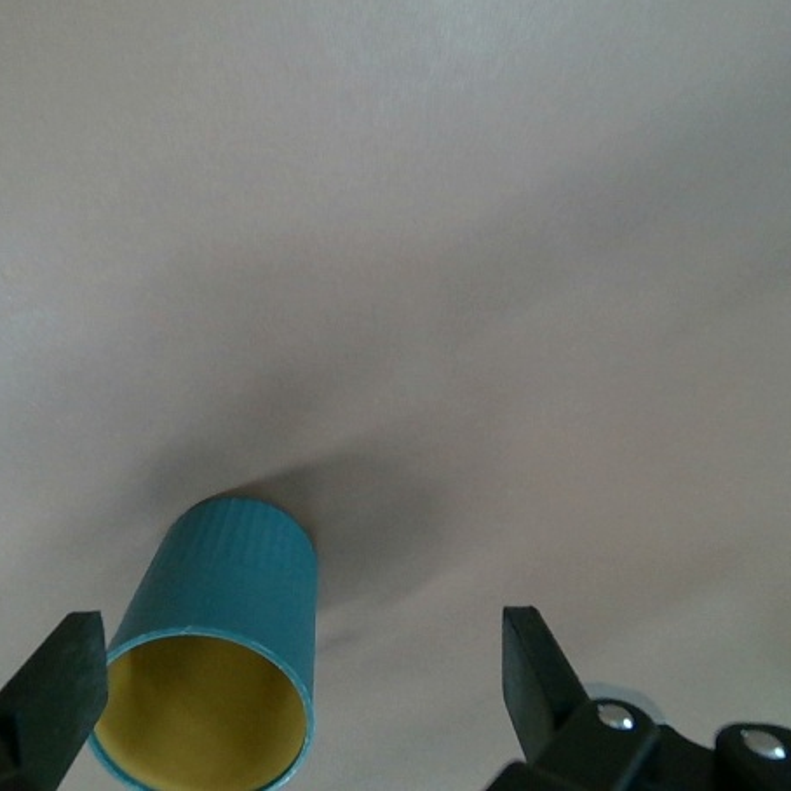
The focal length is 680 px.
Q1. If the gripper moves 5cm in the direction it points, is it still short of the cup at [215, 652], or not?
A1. yes

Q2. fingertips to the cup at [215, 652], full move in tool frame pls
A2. It's 4.5cm left, 7.1cm down and 11.3cm forward in the gripper's frame.

